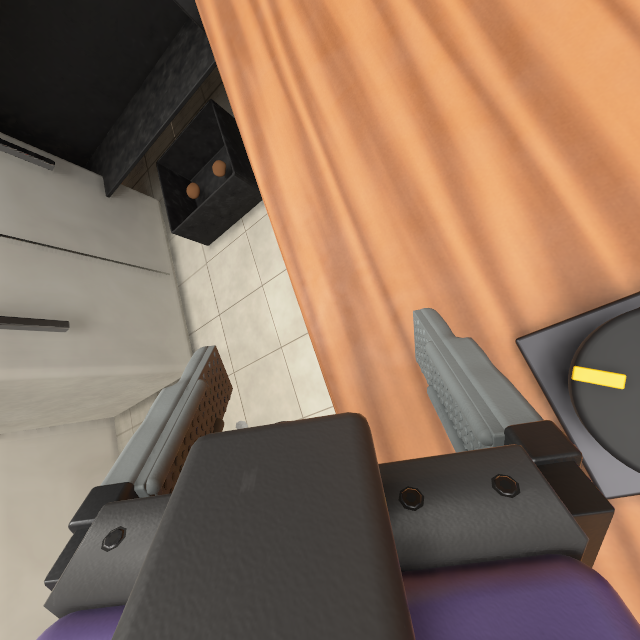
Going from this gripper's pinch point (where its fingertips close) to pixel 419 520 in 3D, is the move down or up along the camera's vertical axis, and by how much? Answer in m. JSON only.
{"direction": "down", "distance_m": 0.021}

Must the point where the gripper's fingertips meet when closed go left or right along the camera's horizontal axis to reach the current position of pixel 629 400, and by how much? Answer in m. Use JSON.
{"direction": "right", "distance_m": 0.166}

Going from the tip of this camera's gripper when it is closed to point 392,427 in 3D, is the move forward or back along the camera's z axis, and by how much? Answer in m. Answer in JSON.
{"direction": "forward", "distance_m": 0.139}

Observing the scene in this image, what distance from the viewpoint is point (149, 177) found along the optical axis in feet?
7.103

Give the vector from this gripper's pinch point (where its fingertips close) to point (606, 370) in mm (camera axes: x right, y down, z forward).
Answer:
(159, 12, 17)

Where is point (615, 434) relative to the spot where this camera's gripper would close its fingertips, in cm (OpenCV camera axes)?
(16.0, 4.6, 1.3)

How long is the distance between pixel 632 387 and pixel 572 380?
0.98 inches

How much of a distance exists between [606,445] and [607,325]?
6.5 cm

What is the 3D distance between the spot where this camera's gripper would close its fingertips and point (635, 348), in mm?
170

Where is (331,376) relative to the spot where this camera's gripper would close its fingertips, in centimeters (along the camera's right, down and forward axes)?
(1.3, 4.4, 17.9)

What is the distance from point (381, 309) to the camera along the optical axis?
0.314 m

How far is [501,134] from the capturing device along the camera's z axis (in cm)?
27.1

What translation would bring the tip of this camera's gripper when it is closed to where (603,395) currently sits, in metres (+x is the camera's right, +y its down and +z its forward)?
(0.157, 0.026, 0.017)

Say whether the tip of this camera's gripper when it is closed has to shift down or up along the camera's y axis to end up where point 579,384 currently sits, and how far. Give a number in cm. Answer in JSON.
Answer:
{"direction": "down", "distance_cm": 2.1}

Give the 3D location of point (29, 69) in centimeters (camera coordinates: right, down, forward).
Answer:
(-130.1, -112.2, 142.1)

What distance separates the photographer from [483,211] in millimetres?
273

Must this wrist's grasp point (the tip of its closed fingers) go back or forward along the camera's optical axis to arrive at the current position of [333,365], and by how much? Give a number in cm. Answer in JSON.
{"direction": "forward", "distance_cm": 17.9}

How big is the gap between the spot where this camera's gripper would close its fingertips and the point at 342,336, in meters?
0.178

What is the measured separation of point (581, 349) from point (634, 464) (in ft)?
0.205

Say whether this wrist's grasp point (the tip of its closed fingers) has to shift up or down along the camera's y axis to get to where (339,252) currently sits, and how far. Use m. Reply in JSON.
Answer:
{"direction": "up", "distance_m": 0.089}
